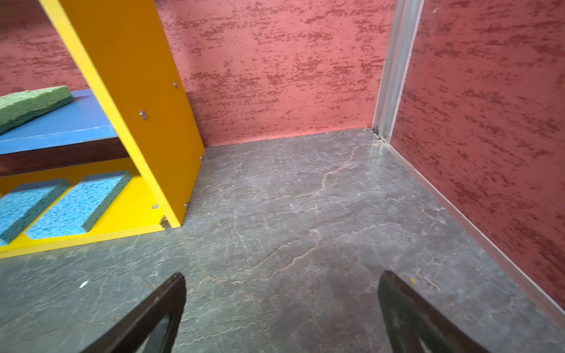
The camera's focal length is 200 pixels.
How much further from the camera does the spot at (261,165) appear to be than the spot at (405,311), in inches?
11.8 in
In this picture, how far from the camera is the spot at (60,339), in inches?
7.3 in
Give me the range from the camera to the spot at (417,76). Give it in inches.
14.5 in
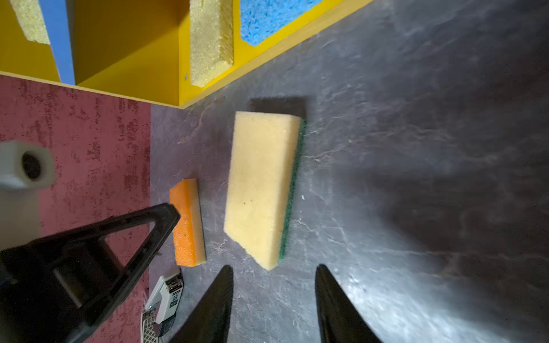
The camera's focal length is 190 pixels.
In this picture, how far from the camera is the spot at (309,215), in inches?
5.9 in
Give me the range from the camera to the spot at (348,265). Give it in inches.
5.0 in
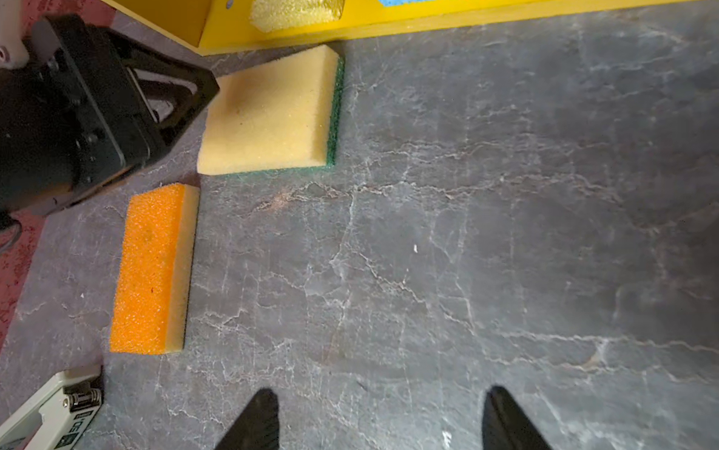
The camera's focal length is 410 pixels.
In this picture, how far from the camera is the spot at (27,315), in inches?
19.2 in
Give me the range from the camera to the spot at (397,288). Give it in inches.
8.5 in
